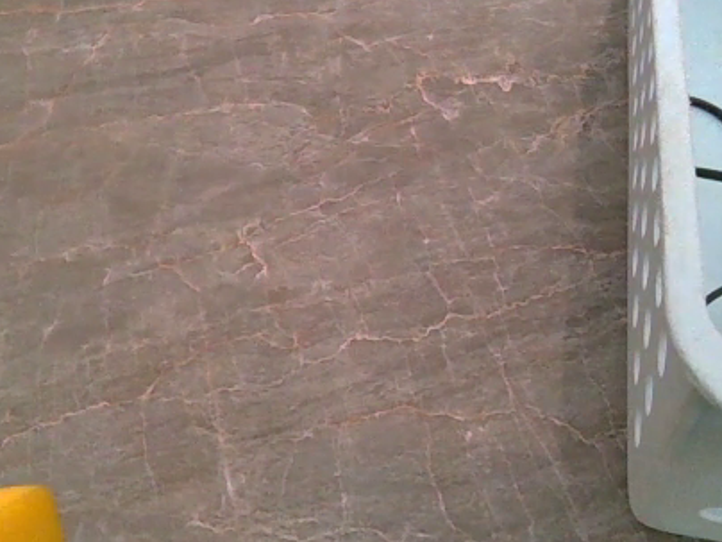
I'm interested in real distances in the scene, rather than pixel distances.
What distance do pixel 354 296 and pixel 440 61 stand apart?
108 mm

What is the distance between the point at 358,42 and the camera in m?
0.273

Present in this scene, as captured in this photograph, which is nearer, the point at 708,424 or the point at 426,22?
the point at 708,424

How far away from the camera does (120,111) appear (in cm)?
26.3

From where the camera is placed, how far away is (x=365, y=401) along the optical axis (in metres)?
0.183

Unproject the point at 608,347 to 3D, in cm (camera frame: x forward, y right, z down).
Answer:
(18.3, 6.5, 2.0)

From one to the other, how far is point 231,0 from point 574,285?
0.197m

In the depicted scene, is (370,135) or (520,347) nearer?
(520,347)

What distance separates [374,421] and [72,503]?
7.6cm

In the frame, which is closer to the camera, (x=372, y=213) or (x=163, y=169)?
(x=372, y=213)

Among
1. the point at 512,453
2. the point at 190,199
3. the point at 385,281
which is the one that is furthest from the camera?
the point at 190,199

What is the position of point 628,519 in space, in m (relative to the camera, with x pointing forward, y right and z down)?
(0.158, 0.061, 0.056)

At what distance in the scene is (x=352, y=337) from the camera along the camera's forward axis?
0.195 m

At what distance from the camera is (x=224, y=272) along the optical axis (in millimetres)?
213

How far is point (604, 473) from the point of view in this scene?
164 mm

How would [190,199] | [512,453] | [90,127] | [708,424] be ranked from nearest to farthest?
1. [708,424]
2. [512,453]
3. [190,199]
4. [90,127]

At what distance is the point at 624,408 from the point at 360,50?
0.548 ft

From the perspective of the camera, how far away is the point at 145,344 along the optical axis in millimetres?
201

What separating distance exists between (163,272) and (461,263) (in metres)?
0.090

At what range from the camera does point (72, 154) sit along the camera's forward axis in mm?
252

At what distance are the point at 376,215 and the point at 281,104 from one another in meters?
0.066

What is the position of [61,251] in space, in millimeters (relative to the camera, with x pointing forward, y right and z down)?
(226, -94, -6)

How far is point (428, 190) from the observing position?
22.3cm
